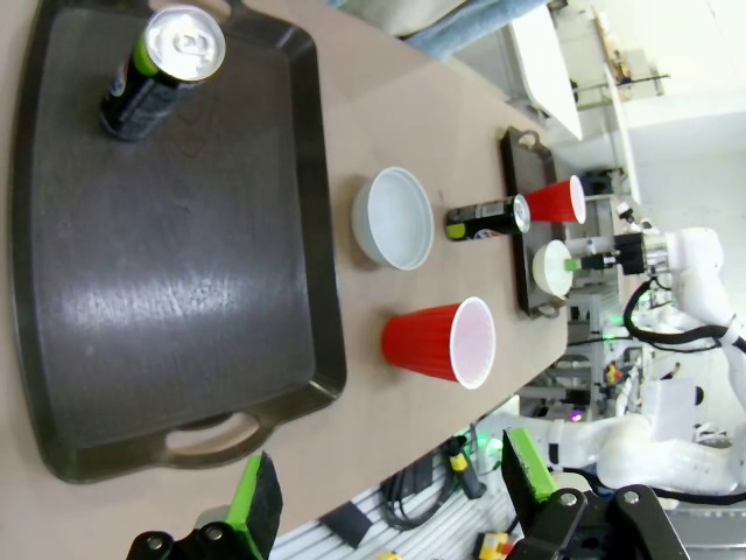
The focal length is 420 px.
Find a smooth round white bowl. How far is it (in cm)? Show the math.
Location: (392, 215)
Edge pixels: (392, 168), (392, 266)
Apparent size = 266 - 168 = 98 px
True size ≈ 11.2 cm
Depth = focal length × true size / apparent size = 420 × 11.2 / 98 = 48.0 cm
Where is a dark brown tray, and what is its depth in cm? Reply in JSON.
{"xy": [175, 279], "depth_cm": 31.5}
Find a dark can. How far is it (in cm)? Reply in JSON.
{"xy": [177, 53], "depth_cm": 19.9}
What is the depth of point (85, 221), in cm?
25.9
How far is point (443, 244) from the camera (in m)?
0.604
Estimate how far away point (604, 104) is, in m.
3.461
